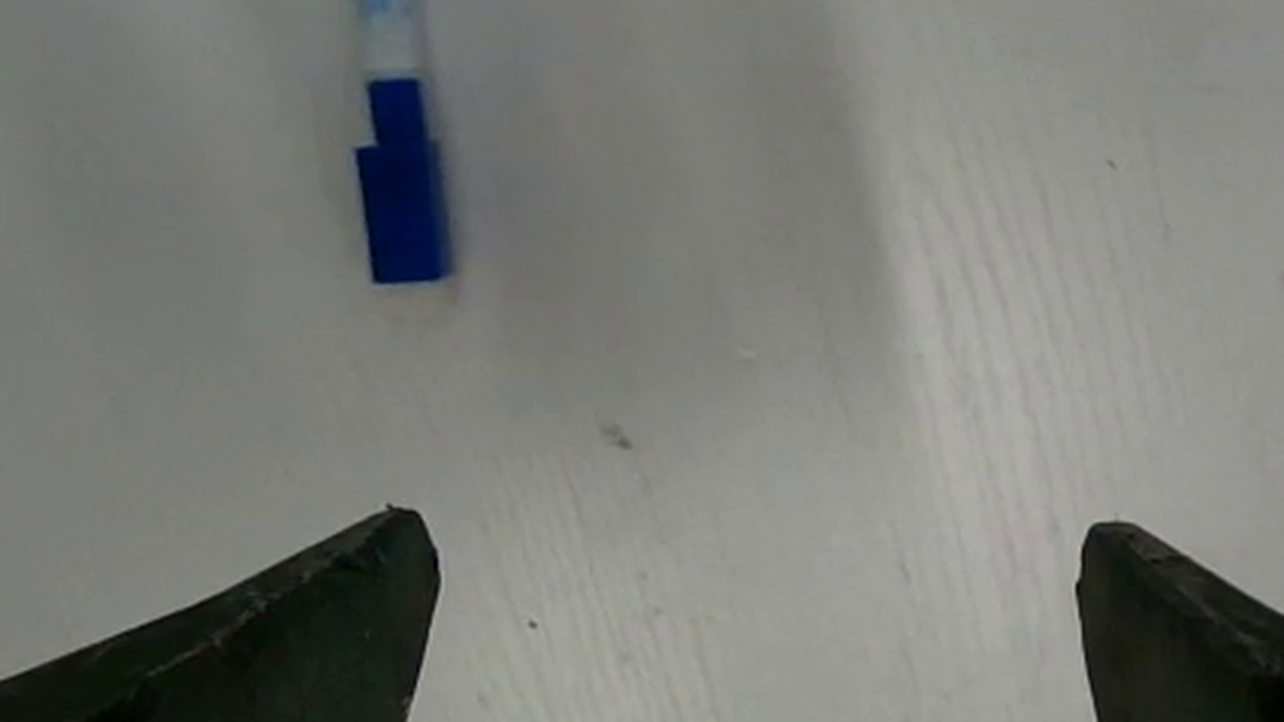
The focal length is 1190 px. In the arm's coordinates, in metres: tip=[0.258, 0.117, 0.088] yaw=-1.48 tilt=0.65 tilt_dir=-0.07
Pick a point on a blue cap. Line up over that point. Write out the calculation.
Blue cap: pixel (403, 191)
Spot straight below the gripper: (721, 401)
Offset right in the picture ≈ -0.054 m
Offset up in the picture ≈ 0.040 m
Picture right, in the arm's axes = (cos(yaw), sin(yaw)) = (cos(-1.48), sin(-1.48)) = (0.091, -0.996)
Picture up, in the arm's axes = (-sin(yaw), cos(yaw)) = (0.996, 0.091)
Move = offset right × picture right + offset up × picture up = -0.054 × (0.091, -0.996) + 0.040 × (0.996, 0.091) = (0.035, 0.057) m
Goal = tip + move = (0.258, 0.117) + (0.035, 0.057) = (0.293, 0.174) m
Length of the move = √(0.035² + 0.057²) = 0.067 m
Lined up to begin with (within 0.02 m)? 0.067 ≥ 0.02, so no
